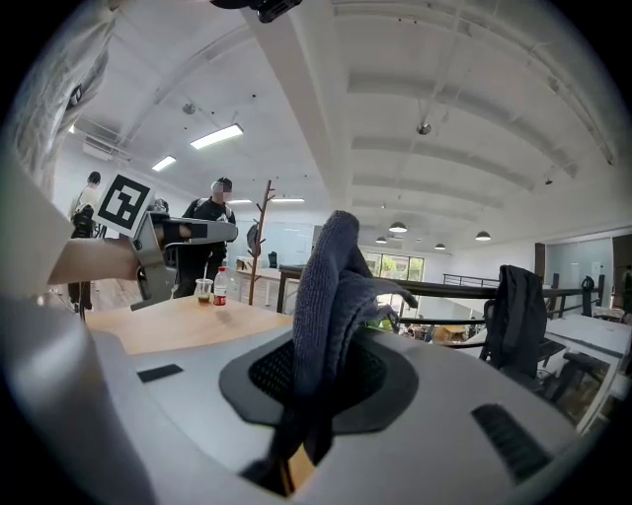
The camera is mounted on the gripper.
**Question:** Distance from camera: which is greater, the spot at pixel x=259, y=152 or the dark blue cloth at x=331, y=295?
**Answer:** spot at pixel x=259, y=152

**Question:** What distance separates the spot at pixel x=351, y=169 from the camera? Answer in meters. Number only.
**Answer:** 3.569

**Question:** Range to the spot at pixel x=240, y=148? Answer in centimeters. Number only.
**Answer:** 296.0

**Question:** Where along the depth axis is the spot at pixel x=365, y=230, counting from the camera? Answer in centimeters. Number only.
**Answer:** 651.0

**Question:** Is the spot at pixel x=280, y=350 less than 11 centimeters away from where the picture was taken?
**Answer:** yes

